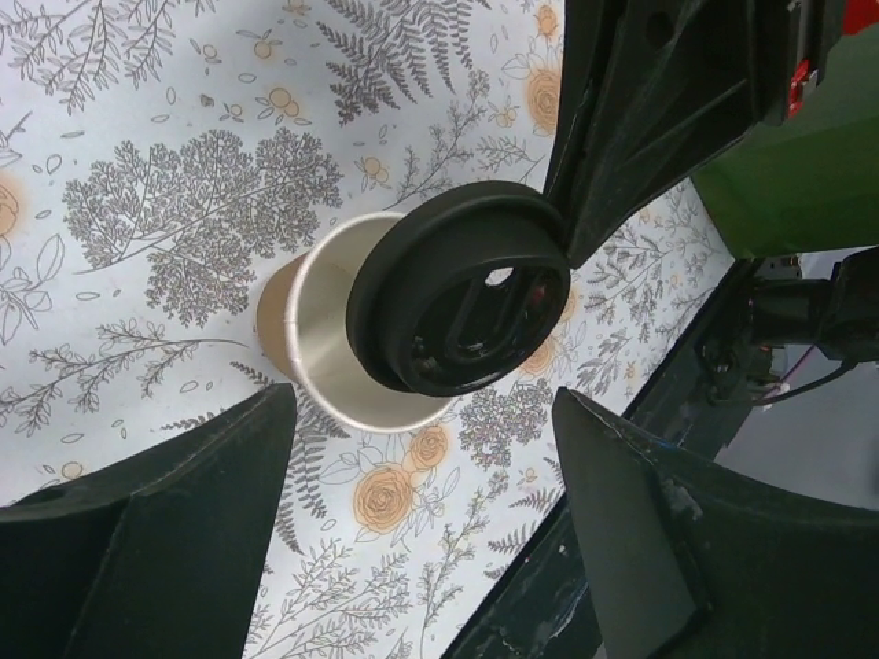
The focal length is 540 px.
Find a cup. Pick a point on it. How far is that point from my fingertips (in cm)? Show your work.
Where the fingertips would meet: pixel (423, 399), depth ≈ 14.9 cm
Cup: pixel (355, 394), depth ≈ 22.4 cm
Ahead = object depth - fingertip depth = 22.4 - 14.9 = 7.5 cm
Right of the fingertips ≈ -2.9 cm
Down from the fingertips ≈ 0.7 cm
Straight-line distance = sqrt(ahead^2 + right^2 + down^2) = sqrt(7.5^2 + (-2.9)^2 + 0.7^2) = 8.1 cm
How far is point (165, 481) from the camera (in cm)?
8.2
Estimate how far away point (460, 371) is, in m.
0.197
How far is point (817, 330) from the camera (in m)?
0.468
